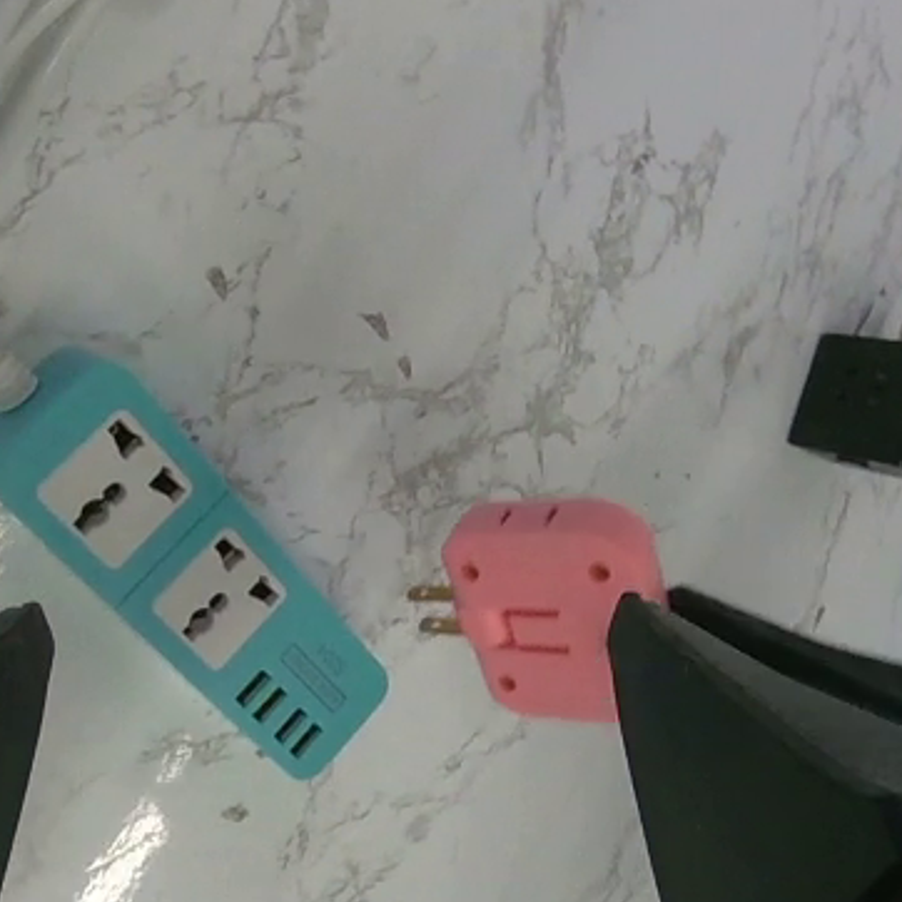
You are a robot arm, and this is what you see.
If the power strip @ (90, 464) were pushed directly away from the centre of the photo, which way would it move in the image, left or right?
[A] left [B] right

[A]

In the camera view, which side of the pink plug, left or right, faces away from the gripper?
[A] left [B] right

[B]

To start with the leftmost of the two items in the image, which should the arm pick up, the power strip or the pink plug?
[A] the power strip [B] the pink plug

[A]

